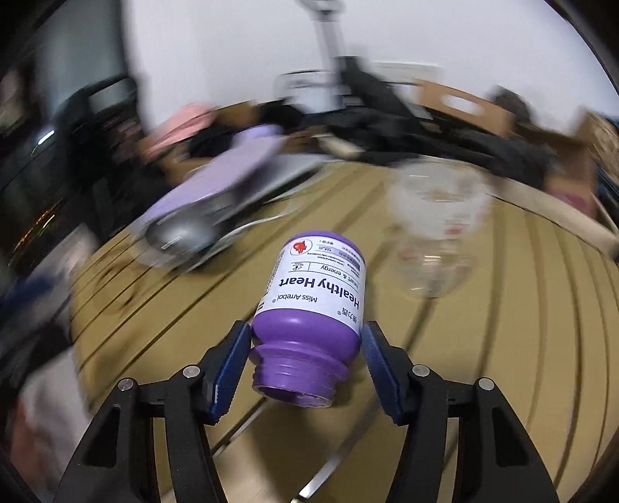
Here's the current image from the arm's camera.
Of the two, the spot at pixel [210, 107] and the spot at pixel [424, 264], which is closest to the camera?
the spot at pixel [424, 264]
Do you have the purple bottle in sight? True or false?
true
